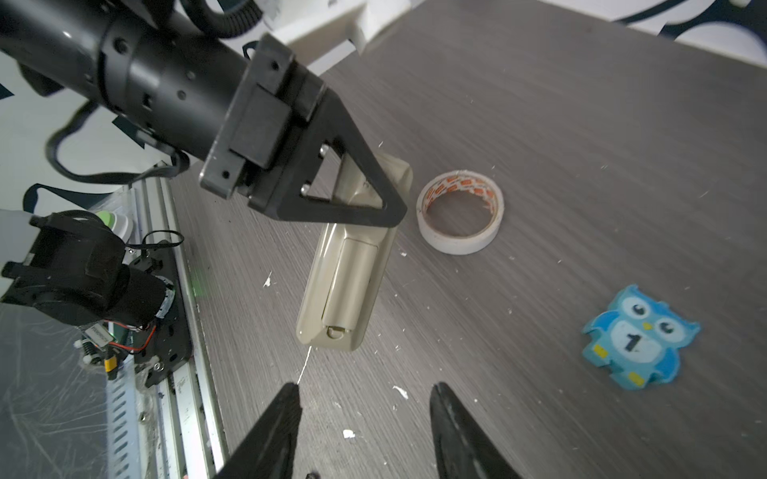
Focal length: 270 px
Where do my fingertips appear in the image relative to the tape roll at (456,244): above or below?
below

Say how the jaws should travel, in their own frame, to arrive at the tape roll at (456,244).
right: 9.8 centimeters / down: 4.1 centimeters / forward: 18.7 centimeters

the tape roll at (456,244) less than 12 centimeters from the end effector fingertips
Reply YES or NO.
NO

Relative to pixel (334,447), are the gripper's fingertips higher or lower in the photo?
higher

